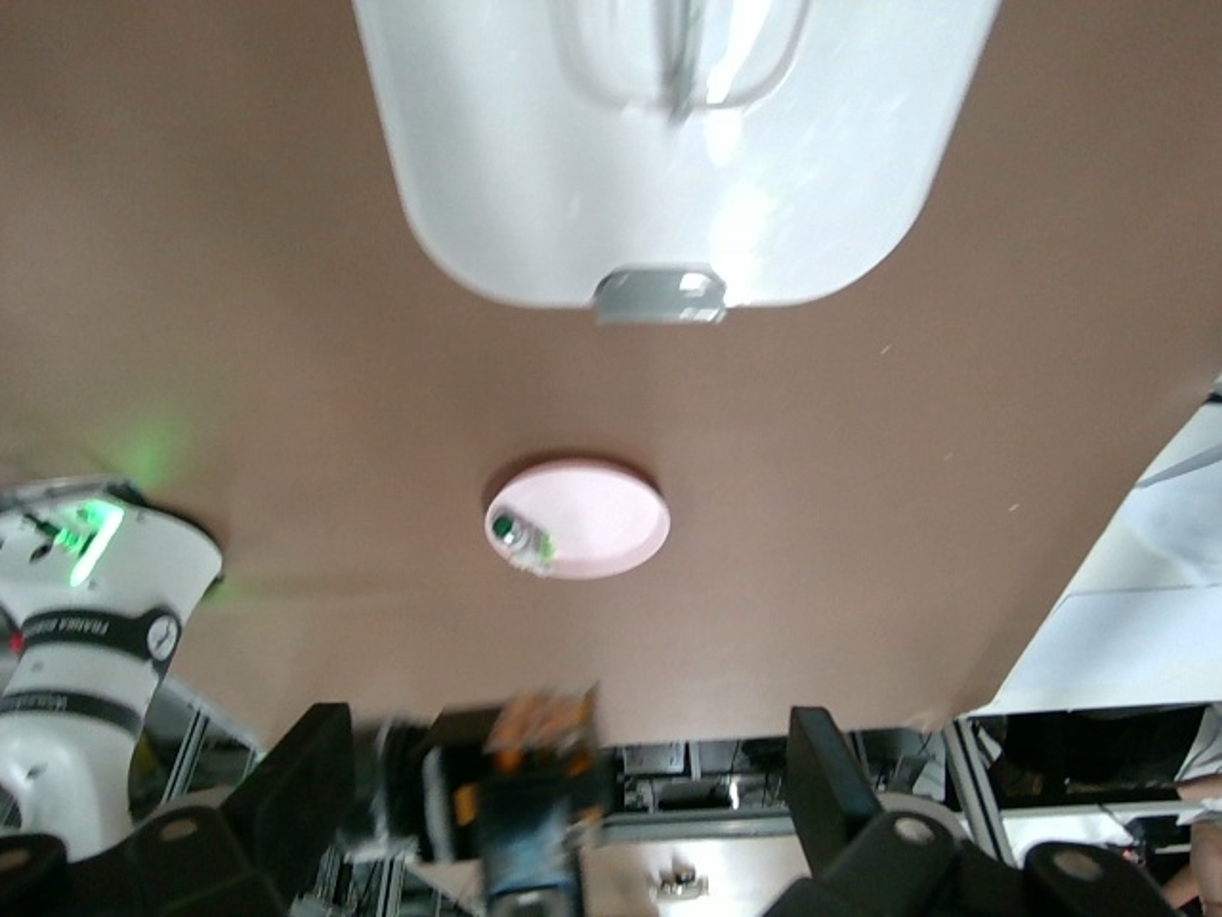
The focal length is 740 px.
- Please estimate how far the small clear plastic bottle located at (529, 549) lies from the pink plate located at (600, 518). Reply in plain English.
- It's about 0.081 metres.
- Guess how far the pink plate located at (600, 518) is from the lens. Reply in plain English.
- 0.732 metres or so.
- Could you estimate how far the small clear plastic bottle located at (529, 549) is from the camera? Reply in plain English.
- Its depth is about 0.749 metres.
